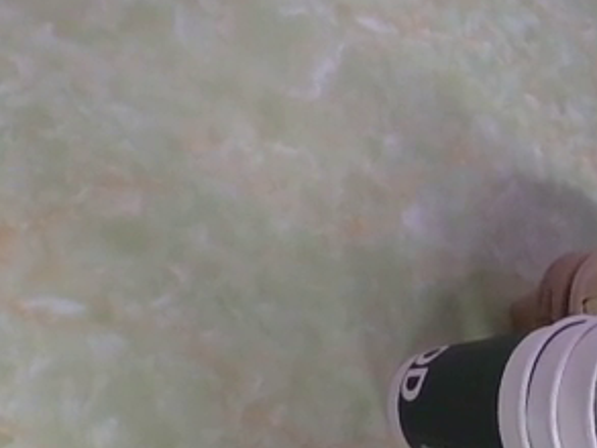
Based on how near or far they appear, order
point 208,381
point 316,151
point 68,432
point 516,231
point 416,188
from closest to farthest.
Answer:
point 68,432, point 208,381, point 316,151, point 416,188, point 516,231

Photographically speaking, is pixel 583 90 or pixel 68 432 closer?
pixel 68 432

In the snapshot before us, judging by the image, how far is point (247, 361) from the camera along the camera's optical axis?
15.87 inches

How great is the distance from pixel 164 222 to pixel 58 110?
0.073m

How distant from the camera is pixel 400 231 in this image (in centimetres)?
47.1

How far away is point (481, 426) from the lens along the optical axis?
372 mm

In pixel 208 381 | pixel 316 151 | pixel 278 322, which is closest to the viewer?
pixel 208 381

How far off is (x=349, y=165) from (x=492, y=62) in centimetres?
14.0

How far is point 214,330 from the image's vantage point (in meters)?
0.396

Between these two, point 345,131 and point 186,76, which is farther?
point 345,131

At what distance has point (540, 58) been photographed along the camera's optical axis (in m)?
0.561

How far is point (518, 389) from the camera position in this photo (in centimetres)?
35.3

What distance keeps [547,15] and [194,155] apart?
29.2cm

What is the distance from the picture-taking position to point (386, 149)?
0.476 m

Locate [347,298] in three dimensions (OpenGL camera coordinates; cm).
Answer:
(2.6, -4.1, -44.3)

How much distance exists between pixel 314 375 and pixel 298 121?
0.138 meters

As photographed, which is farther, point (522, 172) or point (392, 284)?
point (522, 172)

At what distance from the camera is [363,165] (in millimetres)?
465

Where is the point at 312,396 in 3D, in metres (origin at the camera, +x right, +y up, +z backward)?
(0.007, -0.091, -0.420)

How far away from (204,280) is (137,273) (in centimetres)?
3.6

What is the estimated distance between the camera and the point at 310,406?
418mm

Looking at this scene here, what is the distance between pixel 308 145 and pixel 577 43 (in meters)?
0.244

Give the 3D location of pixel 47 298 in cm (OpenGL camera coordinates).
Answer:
(-11.4, -3.4, -35.4)
